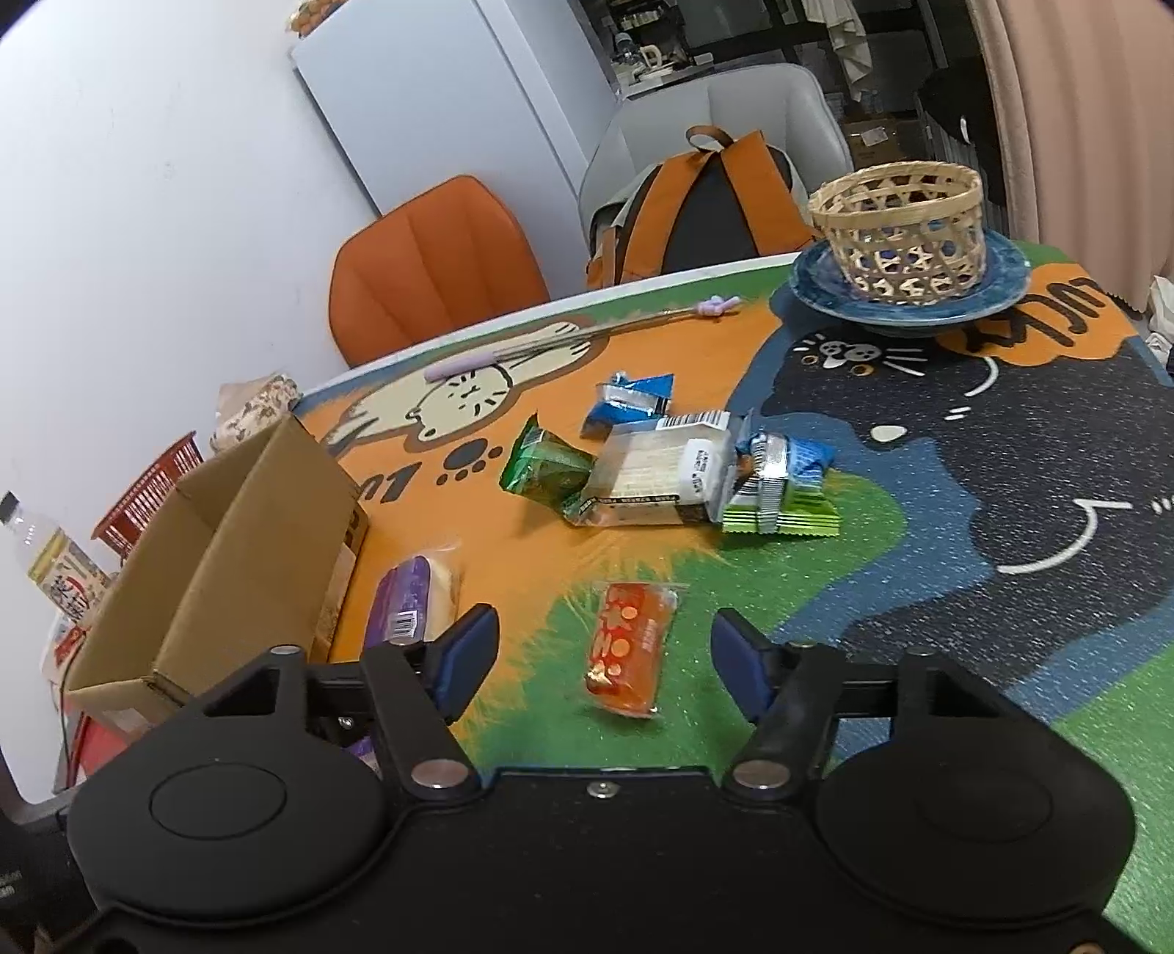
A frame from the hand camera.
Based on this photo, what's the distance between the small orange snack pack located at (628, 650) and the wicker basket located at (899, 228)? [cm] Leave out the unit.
24.9
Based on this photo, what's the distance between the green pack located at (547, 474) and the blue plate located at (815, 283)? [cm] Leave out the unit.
20.5
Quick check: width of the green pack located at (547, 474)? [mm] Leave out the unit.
41
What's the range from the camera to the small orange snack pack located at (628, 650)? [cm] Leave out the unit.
18.8
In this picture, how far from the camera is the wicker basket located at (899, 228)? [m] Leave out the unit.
0.236
